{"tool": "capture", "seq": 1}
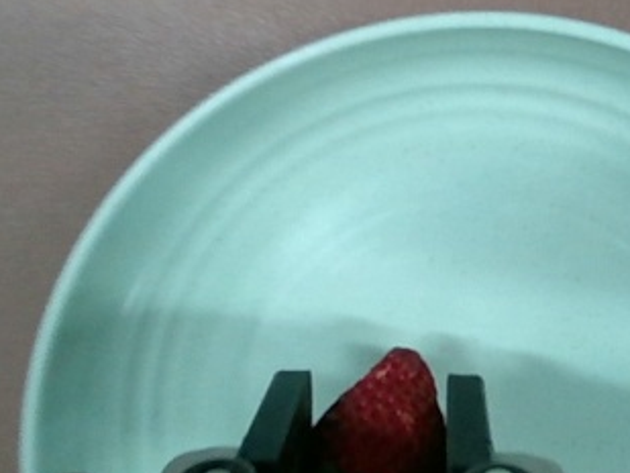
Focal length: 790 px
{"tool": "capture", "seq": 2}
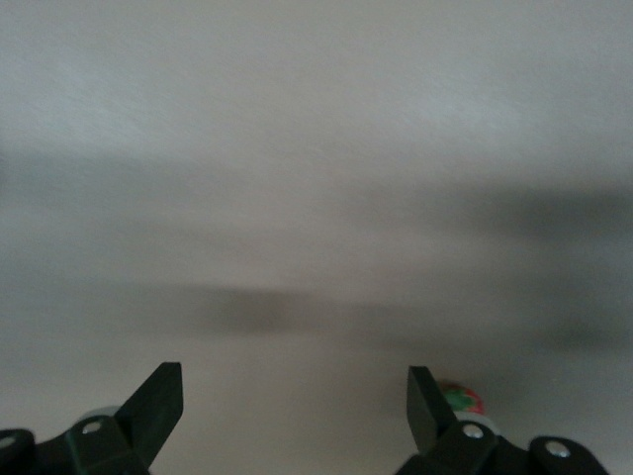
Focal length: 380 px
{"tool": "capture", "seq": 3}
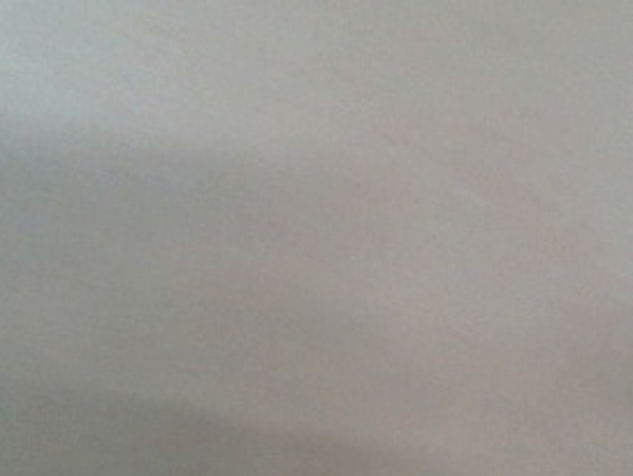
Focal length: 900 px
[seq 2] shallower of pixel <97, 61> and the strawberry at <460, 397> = pixel <97, 61>
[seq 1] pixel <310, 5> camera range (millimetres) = 187
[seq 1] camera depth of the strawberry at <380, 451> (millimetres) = 144
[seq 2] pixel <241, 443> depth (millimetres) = 275
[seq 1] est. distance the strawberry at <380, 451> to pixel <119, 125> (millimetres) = 106
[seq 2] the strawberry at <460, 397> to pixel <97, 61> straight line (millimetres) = 303
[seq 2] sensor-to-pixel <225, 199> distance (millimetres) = 237
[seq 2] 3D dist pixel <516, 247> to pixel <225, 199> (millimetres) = 192
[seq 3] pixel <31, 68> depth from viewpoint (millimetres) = 252
